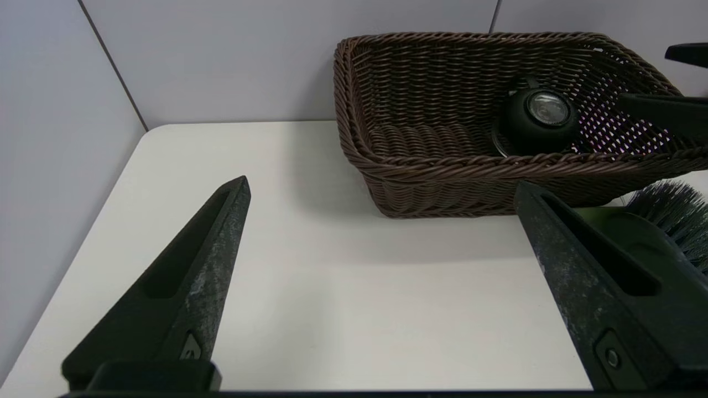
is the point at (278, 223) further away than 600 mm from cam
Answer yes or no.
No.
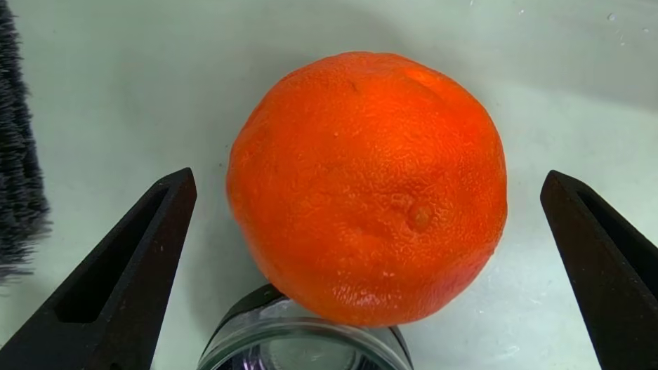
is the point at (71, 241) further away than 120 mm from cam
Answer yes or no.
Yes.
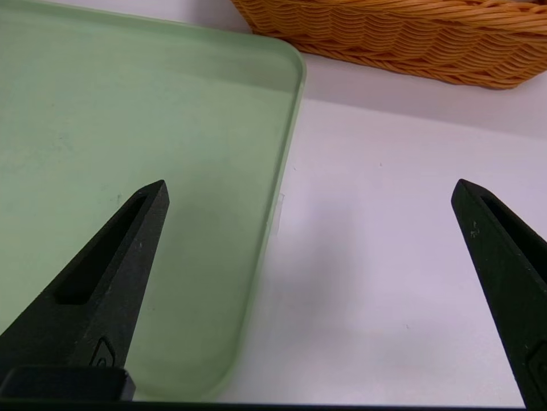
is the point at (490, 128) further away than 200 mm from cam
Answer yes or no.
Yes.
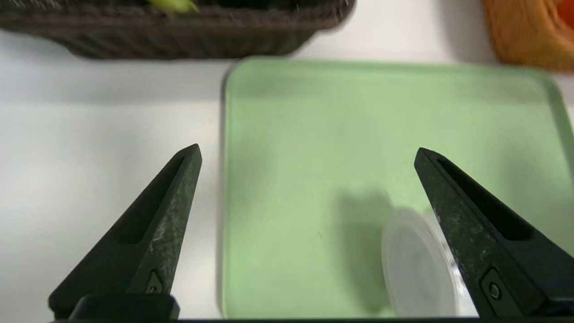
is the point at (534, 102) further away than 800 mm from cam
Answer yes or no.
No.
